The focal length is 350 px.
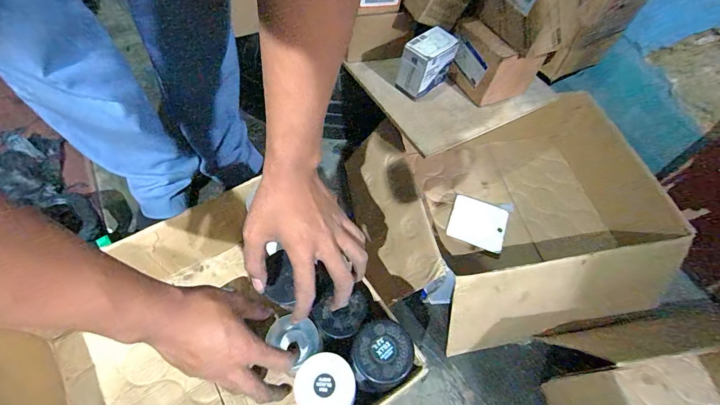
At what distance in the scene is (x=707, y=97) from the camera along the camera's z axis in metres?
0.592

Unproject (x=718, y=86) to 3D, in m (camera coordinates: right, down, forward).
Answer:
(0.590, -0.190, 0.570)

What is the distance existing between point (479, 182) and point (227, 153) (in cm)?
51.2

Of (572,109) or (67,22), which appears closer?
(67,22)

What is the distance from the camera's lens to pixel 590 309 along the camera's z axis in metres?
0.548

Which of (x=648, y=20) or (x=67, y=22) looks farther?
(x=648, y=20)

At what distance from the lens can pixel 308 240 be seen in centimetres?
33.8

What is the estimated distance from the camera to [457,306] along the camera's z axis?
0.514 m

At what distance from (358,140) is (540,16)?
357 millimetres

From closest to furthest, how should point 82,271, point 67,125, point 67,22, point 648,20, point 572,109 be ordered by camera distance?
point 82,271, point 67,22, point 67,125, point 648,20, point 572,109

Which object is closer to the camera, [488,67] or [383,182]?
[488,67]

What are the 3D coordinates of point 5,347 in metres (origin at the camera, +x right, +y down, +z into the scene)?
(-0.428, 0.175, 0.418)

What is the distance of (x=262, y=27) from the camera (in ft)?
0.887

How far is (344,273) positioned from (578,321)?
0.438m

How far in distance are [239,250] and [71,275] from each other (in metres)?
0.377

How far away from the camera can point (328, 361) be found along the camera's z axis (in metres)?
0.370

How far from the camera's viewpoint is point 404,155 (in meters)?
0.604

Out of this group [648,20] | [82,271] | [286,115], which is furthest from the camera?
[648,20]

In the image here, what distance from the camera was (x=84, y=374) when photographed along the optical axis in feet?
1.649

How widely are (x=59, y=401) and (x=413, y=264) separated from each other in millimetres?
510

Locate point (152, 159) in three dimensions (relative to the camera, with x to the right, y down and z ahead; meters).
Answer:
(-0.338, -0.070, 0.564)

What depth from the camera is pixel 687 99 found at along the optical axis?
618 mm

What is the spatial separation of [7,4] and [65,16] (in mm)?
69
